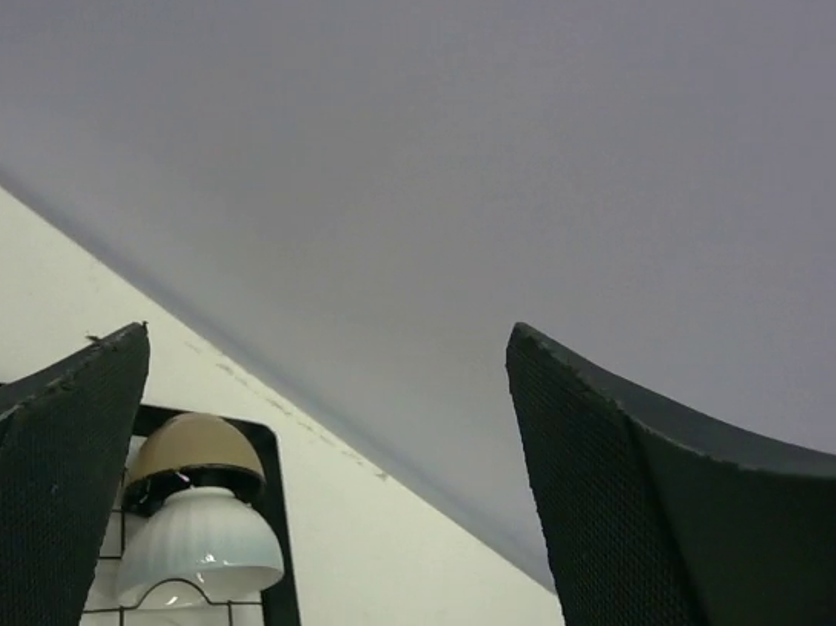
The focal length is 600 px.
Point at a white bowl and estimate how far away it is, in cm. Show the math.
Pixel: (207, 545)
Edge pixels: (123, 555), (275, 537)
Apparent span = sqrt((275 - 123)^2 + (555 - 537)^2) = 153 px
Physical span ≈ 11.0 cm
Depth = focal length * physical span / apparent span = 600 * 11.0 / 153 = 43.1 cm
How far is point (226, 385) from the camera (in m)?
0.65
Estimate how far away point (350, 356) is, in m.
0.66
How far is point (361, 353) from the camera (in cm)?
65.1
